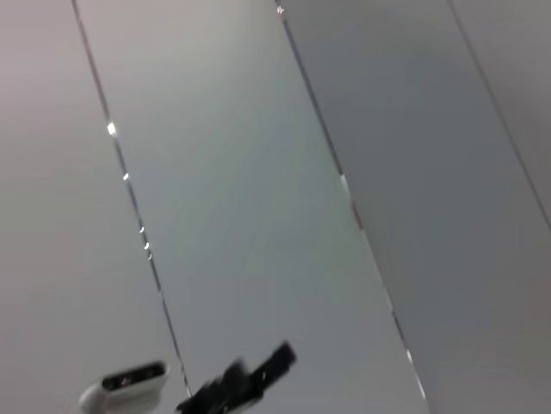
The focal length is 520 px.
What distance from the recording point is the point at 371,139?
92.4cm

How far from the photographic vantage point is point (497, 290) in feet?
2.44

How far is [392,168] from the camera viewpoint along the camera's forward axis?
891mm

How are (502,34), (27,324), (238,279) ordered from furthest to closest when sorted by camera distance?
(238,279), (27,324), (502,34)

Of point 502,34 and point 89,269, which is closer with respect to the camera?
point 502,34

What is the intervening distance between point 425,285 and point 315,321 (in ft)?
0.67

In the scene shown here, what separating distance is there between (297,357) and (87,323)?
35.5 centimetres

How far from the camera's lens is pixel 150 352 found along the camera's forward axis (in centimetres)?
85.0

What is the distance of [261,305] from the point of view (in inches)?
36.30

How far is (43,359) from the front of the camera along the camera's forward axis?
801mm

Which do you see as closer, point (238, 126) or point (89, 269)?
point (89, 269)

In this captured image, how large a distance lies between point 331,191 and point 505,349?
1.370ft

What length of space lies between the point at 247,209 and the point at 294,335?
0.24 m

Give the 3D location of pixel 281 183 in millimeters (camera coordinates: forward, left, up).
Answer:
(990, 1, 47)

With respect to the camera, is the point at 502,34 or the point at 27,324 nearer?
the point at 502,34

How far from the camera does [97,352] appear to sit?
2.712 ft

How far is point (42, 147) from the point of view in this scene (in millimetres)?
873

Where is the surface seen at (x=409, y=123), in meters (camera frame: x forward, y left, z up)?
(0.830, -0.203, 0.134)

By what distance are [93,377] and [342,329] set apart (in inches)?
16.83

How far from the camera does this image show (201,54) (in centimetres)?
100.9

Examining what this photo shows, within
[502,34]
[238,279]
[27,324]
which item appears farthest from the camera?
[238,279]

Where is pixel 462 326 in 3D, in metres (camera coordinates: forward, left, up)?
(0.823, -0.284, -0.185)

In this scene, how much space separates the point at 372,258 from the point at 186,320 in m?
0.37
